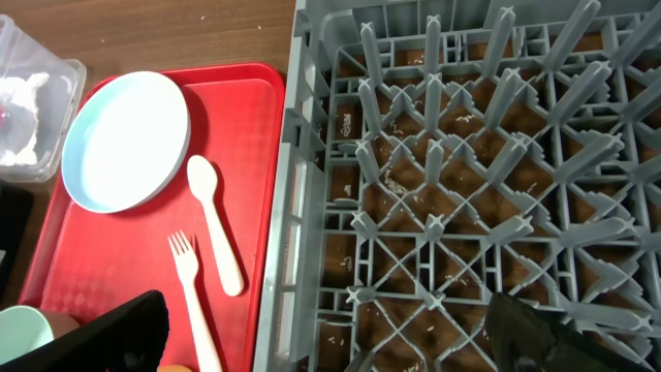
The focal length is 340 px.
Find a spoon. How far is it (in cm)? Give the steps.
Pixel: (202, 179)
Endpoints: (196, 155), (231, 296)
Size in pixels = √((231 - 196)² + (296 - 155)²) = 145 px
Real size ≈ 16.0 cm
Distance = focal length × real size / size in pixels = 340 × 16.0 / 145 = 37.5 cm
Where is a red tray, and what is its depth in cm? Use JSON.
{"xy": [101, 259], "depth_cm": 38.4}
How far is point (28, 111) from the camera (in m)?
0.46
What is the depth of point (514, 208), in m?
0.28
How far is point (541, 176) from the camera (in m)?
0.28
